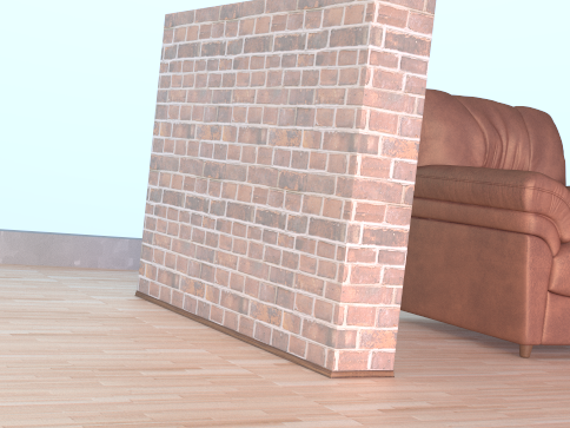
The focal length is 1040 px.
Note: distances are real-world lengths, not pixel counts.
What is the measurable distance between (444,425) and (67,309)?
158cm

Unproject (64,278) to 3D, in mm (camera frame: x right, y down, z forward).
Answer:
(-877, 261, 4291)

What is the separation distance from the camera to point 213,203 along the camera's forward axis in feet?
11.5

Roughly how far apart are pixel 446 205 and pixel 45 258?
1895mm

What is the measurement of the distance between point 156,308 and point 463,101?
4.79ft

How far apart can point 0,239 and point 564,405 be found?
271 centimetres

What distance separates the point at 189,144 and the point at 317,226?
3.07 ft

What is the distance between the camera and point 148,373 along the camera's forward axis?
263 centimetres

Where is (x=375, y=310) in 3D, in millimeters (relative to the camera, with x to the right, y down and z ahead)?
(245, 263, 2832)

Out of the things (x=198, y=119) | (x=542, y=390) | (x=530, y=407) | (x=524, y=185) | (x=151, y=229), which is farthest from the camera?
(x=151, y=229)

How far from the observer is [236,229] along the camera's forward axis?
10.9ft

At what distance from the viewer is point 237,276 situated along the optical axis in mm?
3303

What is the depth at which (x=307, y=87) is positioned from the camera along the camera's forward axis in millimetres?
3007

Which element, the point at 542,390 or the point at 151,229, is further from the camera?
the point at 151,229

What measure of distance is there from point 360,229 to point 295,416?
651 millimetres

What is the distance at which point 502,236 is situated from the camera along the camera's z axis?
3466 mm

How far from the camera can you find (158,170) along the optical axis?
12.8 feet

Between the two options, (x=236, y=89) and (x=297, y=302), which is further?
(x=236, y=89)

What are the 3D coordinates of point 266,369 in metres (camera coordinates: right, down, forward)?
(-0.05, 0.42, 2.82)

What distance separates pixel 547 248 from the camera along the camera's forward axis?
3.41 metres

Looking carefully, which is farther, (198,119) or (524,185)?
(198,119)

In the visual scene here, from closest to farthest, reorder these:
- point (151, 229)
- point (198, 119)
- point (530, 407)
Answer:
1. point (530, 407)
2. point (198, 119)
3. point (151, 229)

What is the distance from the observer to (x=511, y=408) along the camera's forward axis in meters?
2.61
